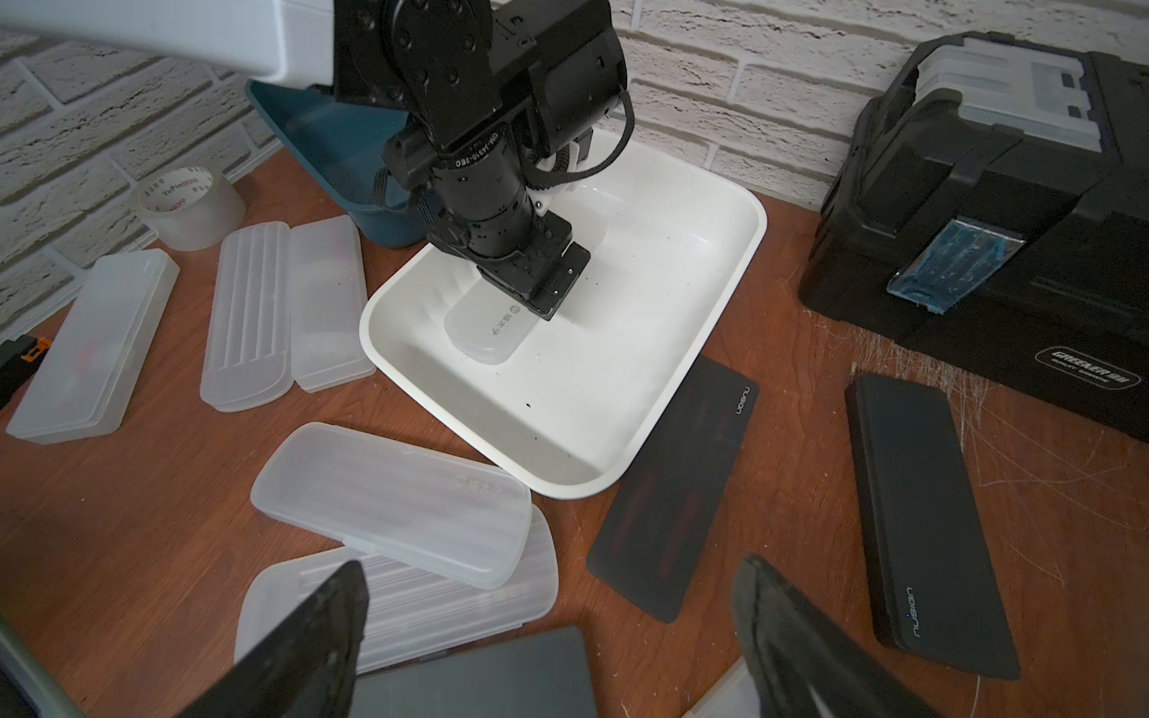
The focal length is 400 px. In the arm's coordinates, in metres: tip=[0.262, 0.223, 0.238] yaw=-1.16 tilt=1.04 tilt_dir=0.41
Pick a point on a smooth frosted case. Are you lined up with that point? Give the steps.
Smooth frosted case: at (398, 496)
Spot straight below the gripper: (555, 617)
Gap right in the image ≈ -0.120 m
Gap up in the image ≈ 0.072 m
Image right, in the arm's axes = (cos(yaw), sin(yaw)) = (cos(-1.16), sin(-1.16)) = (0.399, -0.917)
Image up, in the arm's axes = (-sin(yaw), cos(yaw)) = (0.917, 0.399)
Move = gap right × image right + gap up × image up = -0.120 × (0.399, -0.917) + 0.072 × (0.917, 0.399) = (0.018, 0.139) m
New position = tip + move = (0.262, 0.223) + (0.018, 0.139) = (0.280, 0.362) m
Distance to move = √(0.018² + 0.139²) = 0.140 m
Lined up (within 0.02 m)? 0.140 ≥ 0.02, so no
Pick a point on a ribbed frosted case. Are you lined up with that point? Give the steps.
Ribbed frosted case: at (447, 596)
Spot straight below the gripper: (555, 617)
Gap right in the image ≈ -0.076 m
Gap up in the image ≈ 0.011 m
Image right, in the arm's axes = (cos(yaw), sin(yaw)) = (cos(-1.16), sin(-1.16)) = (0.399, -0.917)
Image up, in the arm's axes = (-sin(yaw), cos(yaw)) = (0.917, 0.399)
Move = gap right × image right + gap up × image up = -0.076 × (0.399, -0.917) + 0.011 × (0.917, 0.399) = (-0.020, 0.074) m
New position = tip + move = (0.262, 0.223) + (-0.020, 0.074) = (0.242, 0.297) m
Distance to move = √((-0.020)² + 0.074²) = 0.077 m
Lined up (within 0.02 m)? 0.077 ≥ 0.02, so no
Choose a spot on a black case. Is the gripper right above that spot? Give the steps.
Black case: at (677, 491)
Spot straight below the gripper: (555, 617)
Gap right in the image ≈ 0.094 m
Gap up in the image ≈ 0.077 m
Image right, in the arm's axes = (cos(yaw), sin(yaw)) = (cos(-1.16), sin(-1.16)) = (0.399, -0.917)
Image up, in the arm's axes = (-sin(yaw), cos(yaw)) = (0.917, 0.399)
Move = gap right × image right + gap up × image up = 0.094 × (0.399, -0.917) + 0.077 × (0.917, 0.399) = (0.108, -0.055) m
New position = tip + move = (0.262, 0.223) + (0.108, -0.055) = (0.370, 0.168) m
Distance to move = √(0.108² + (-0.055)²) = 0.121 m
Lined up (within 0.02 m)? 0.121 ≥ 0.02, so no
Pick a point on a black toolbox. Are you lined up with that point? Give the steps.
Black toolbox: at (995, 186)
Spot straight below the gripper: (555, 617)
Gap right in the image ≈ 0.293 m
Gap up in the image ≈ 0.226 m
Image right, in the arm's axes = (cos(yaw), sin(yaw)) = (cos(-1.16), sin(-1.16)) = (0.399, -0.917)
Image up, in the arm's axes = (-sin(yaw), cos(yaw)) = (0.917, 0.399)
Move = gap right × image right + gap up × image up = 0.293 × (0.399, -0.917) + 0.226 × (0.917, 0.399) = (0.324, -0.179) m
New position = tip + move = (0.262, 0.223) + (0.324, -0.179) = (0.586, 0.044) m
Distance to move = √(0.324² + (-0.179)²) = 0.370 m
Lined up (within 0.02 m)? 0.370 ≥ 0.02, so no
